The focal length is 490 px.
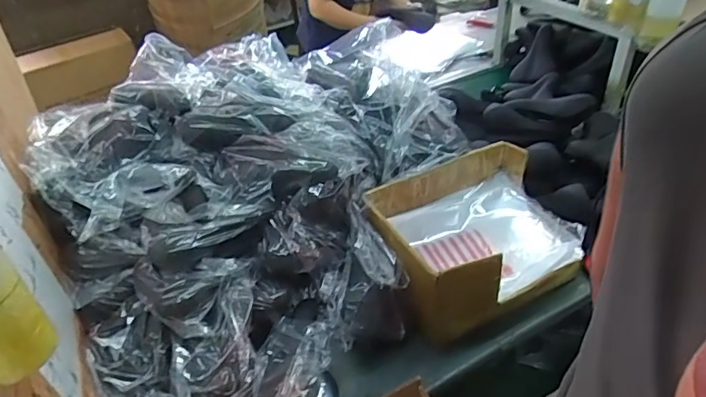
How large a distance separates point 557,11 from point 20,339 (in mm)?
2096

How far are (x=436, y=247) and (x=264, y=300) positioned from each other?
0.438 m

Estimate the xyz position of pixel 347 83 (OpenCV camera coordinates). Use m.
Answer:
(-0.013, -0.281, 1.209)

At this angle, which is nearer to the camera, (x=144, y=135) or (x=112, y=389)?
(x=112, y=389)

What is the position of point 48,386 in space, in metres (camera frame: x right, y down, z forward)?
(-0.437, 0.269, 0.710)

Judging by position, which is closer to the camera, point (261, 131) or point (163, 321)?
point (163, 321)

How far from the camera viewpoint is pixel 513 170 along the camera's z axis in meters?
1.281

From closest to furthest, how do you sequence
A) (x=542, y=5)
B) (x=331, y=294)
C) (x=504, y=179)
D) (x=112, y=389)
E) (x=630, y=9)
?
(x=112, y=389), (x=331, y=294), (x=504, y=179), (x=630, y=9), (x=542, y=5)

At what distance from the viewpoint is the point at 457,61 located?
2309mm

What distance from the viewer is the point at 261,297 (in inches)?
39.66

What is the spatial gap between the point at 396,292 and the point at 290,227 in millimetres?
258

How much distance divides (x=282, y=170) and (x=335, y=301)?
310 millimetres

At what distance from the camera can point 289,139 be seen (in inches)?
41.92

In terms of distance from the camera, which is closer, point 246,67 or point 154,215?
point 154,215

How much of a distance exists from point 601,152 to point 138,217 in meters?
1.197

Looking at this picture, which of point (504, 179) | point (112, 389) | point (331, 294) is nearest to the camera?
point (112, 389)

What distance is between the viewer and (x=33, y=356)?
52.7 cm

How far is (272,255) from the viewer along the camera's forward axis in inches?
40.48

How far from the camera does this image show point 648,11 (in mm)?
1673

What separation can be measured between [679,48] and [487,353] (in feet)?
2.919

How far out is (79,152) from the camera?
1037 mm

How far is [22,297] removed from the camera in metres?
0.511

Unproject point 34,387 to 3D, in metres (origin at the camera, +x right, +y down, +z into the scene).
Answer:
(-0.431, 0.255, 0.669)
